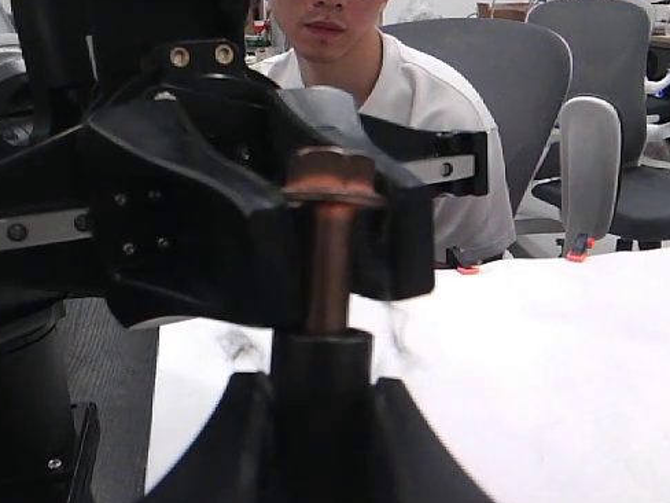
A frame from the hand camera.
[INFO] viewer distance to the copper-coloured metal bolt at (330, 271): 0.112 metres
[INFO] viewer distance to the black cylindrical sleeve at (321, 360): 0.113 metres
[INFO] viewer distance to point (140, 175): 0.142 metres
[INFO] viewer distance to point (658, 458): 0.442 metres
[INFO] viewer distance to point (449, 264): 0.758 metres
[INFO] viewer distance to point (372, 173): 0.115 metres
